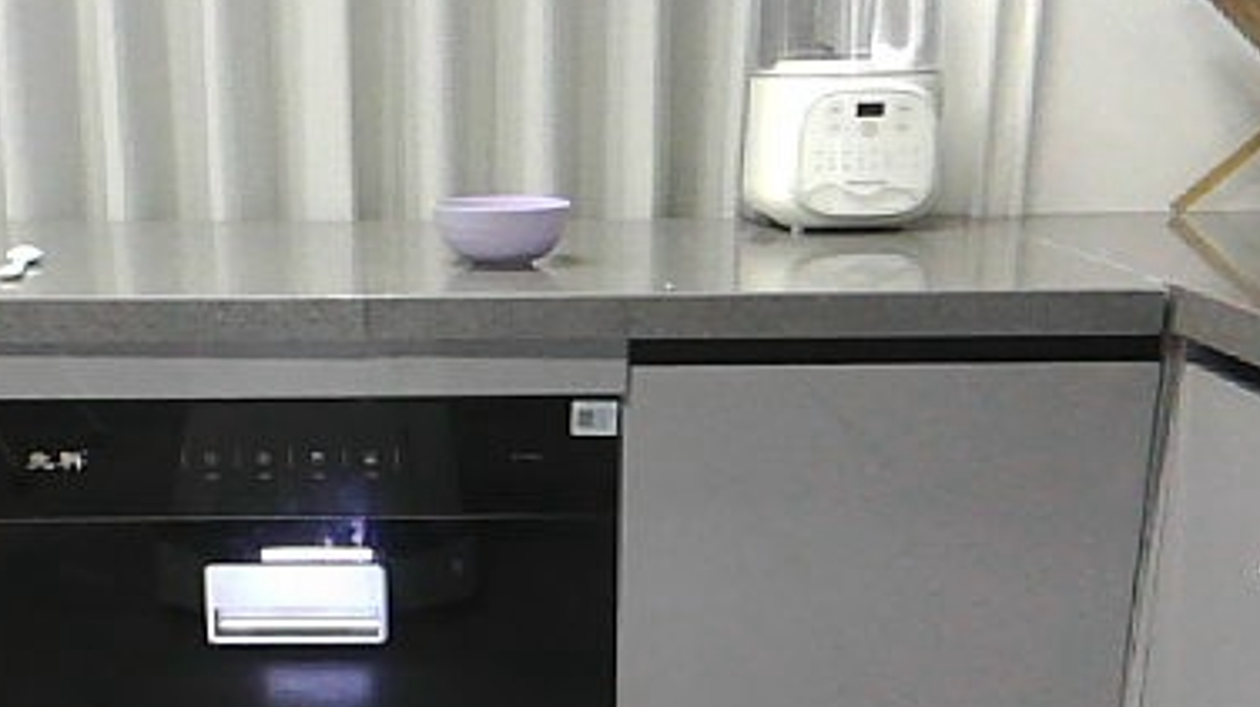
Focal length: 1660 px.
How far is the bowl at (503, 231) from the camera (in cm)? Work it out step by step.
Real size ≈ 11.1 cm
Endpoints: (440, 231), (561, 231)
Size in the image = 561 - 440 = 121 px
Distance from the camera = focal length · real size / size in the image = 1660 · 11.1 / 121 = 152.3 cm
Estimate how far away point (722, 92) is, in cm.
198.8
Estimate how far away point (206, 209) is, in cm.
201.0
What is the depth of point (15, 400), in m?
1.434
